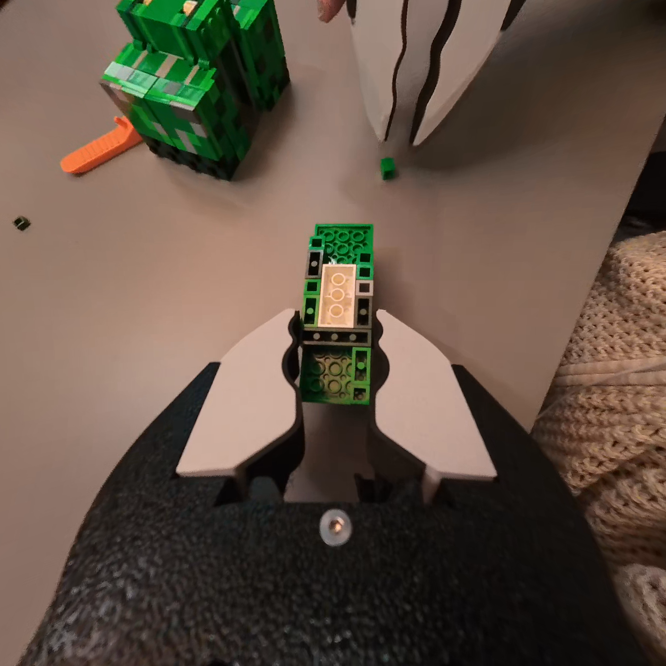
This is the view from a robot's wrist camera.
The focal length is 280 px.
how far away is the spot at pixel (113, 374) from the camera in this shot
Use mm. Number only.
171
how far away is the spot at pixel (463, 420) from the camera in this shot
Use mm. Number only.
74
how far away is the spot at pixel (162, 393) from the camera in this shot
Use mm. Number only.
166
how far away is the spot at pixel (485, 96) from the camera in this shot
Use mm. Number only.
200
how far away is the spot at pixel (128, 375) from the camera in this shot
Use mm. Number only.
170
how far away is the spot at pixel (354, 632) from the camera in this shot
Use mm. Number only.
39
